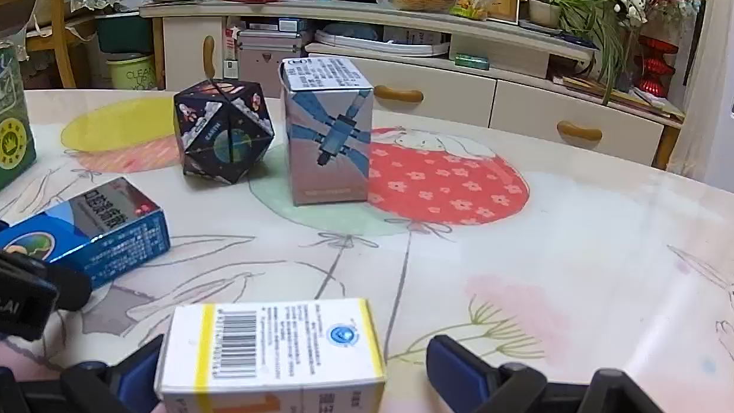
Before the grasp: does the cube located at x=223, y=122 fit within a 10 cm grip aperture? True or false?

True

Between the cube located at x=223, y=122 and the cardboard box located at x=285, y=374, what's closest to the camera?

cardboard box

